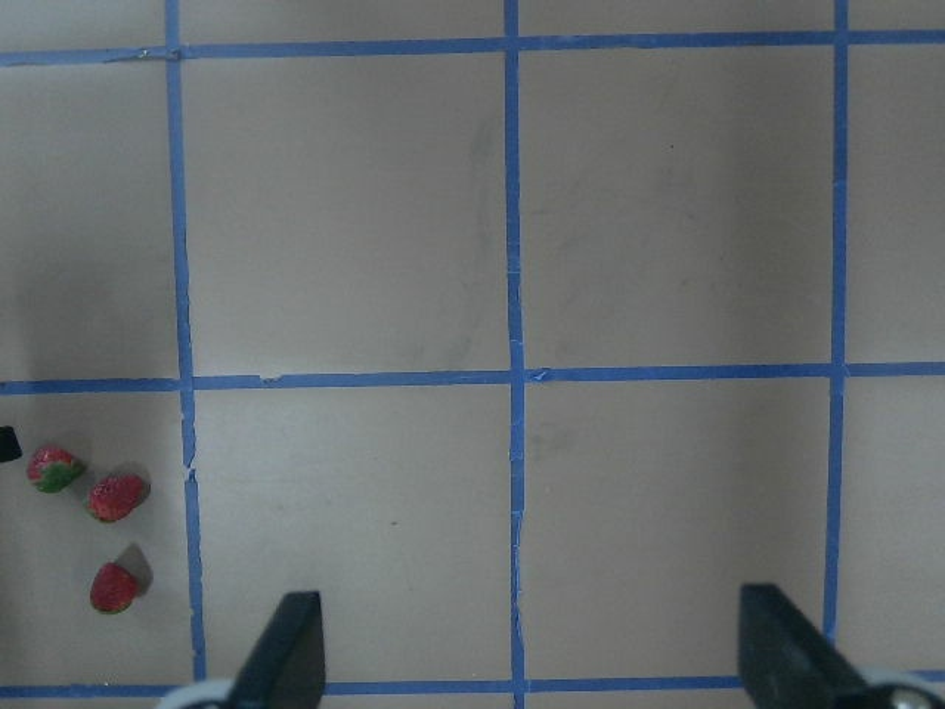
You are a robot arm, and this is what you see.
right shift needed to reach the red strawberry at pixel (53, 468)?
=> no
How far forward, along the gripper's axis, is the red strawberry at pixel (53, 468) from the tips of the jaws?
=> 0.311 meters
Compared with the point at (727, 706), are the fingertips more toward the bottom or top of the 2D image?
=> top
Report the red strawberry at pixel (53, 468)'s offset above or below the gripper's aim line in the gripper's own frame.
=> down by 0.054 meters
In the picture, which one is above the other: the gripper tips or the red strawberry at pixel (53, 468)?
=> the red strawberry at pixel (53, 468)
